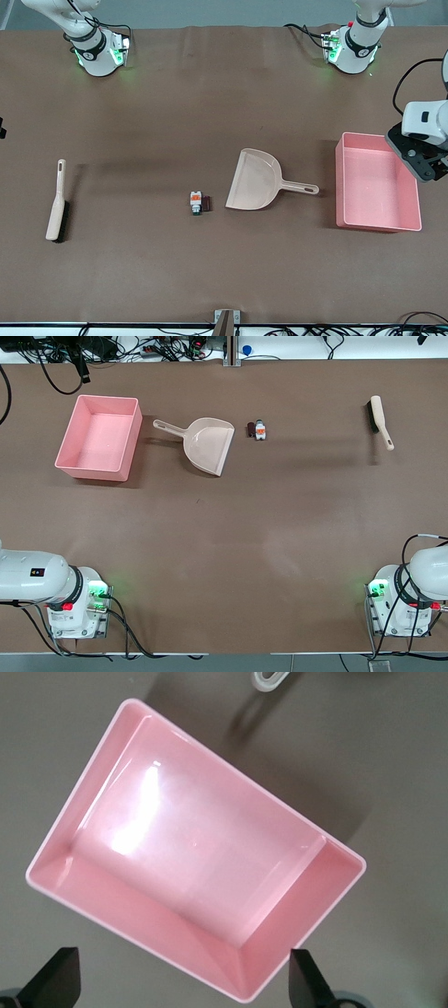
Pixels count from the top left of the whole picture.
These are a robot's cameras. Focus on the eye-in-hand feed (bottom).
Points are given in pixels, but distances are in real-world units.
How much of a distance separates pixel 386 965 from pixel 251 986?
248 millimetres

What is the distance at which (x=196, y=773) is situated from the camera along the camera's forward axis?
18.41 inches

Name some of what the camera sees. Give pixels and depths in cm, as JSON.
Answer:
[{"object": "pink bin", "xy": [186, 841], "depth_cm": 49.7}]

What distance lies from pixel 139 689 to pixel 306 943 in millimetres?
437

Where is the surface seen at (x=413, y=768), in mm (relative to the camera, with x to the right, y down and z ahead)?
(253, -96, 486)

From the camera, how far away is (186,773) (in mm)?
467

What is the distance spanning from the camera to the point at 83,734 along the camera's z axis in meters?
0.448

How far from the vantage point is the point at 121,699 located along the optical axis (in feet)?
1.436

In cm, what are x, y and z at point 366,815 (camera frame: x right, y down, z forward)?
(19.7, -3.5, 50.2)

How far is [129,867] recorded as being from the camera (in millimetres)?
503

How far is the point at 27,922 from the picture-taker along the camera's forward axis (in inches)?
20.66

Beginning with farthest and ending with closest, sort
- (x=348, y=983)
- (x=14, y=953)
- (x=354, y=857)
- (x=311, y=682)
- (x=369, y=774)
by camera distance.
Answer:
(x=348, y=983), (x=14, y=953), (x=369, y=774), (x=311, y=682), (x=354, y=857)

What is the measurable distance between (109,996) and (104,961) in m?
0.067

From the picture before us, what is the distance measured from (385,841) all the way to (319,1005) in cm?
44.8

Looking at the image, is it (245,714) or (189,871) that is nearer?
(245,714)

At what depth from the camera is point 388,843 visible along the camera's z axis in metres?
0.517

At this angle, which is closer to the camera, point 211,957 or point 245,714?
point 245,714

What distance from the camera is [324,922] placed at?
553 millimetres
